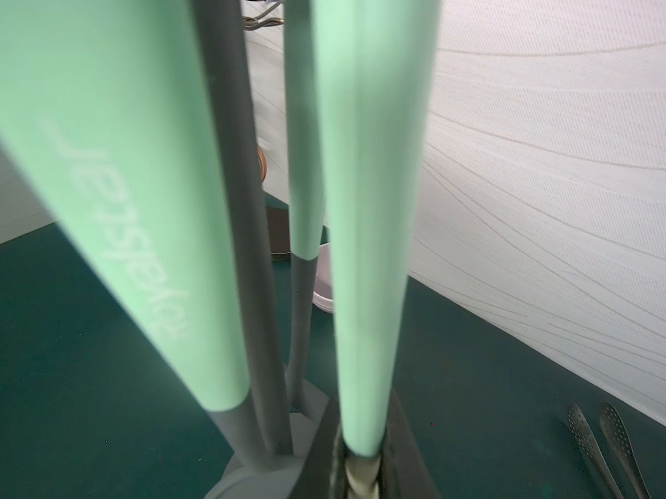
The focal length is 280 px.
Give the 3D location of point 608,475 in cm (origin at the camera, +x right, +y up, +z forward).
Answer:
(33.4, -25.6, 31.5)

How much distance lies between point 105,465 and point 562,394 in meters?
0.582

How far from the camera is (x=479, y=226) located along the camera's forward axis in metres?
0.417

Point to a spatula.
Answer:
[375, 217]

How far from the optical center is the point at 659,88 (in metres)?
0.236

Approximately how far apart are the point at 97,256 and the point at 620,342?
1.799 feet

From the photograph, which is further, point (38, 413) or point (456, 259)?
point (456, 259)

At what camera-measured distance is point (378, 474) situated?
0.237 feet

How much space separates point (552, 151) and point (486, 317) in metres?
0.279

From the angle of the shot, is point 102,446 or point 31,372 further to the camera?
point 31,372

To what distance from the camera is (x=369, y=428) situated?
69 millimetres

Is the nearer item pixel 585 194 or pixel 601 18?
pixel 601 18

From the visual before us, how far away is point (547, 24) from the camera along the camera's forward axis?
0.880 feet

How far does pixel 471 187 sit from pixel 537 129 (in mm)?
106

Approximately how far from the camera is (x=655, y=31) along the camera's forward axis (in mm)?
223

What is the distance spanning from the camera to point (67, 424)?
339 mm

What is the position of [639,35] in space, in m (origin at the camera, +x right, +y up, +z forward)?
(0.285, 0.186, 0.230)

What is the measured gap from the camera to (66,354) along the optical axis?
1.280 ft
